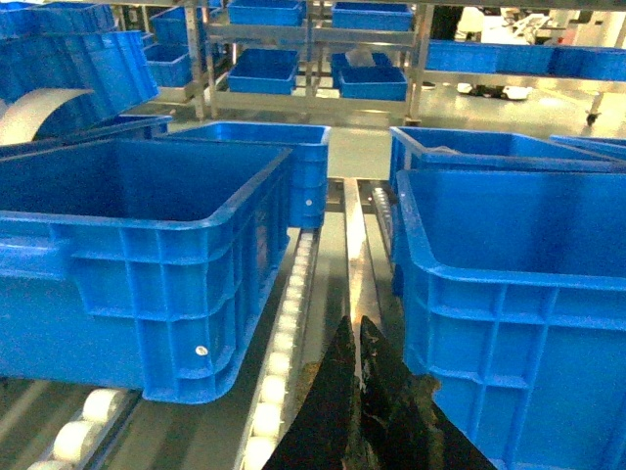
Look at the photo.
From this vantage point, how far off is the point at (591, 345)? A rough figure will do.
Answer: The depth is 24 cm.
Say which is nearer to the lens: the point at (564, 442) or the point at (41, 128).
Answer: It looks like the point at (564, 442) is nearer.
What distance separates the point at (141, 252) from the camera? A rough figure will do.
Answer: Roughly 28 cm from the viewpoint.
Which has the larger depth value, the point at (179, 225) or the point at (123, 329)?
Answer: The point at (123, 329) is the more distant one.
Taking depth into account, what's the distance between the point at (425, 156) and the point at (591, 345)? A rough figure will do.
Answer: Close to 47 cm.
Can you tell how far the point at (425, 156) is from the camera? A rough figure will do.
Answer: Estimated at 66 cm.
